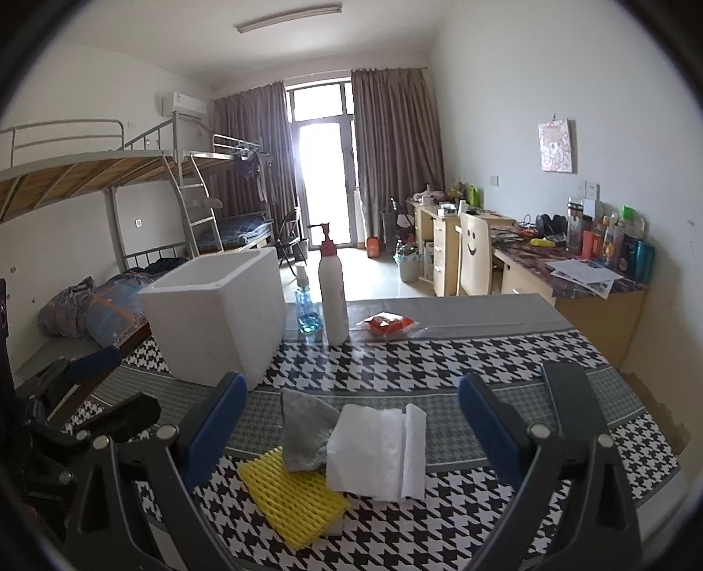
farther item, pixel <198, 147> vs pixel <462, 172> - pixel <198, 147>
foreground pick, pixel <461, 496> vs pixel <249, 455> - pixel <461, 496>
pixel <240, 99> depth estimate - 3.01 metres
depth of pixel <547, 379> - 0.29 metres
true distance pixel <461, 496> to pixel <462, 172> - 3.13 metres
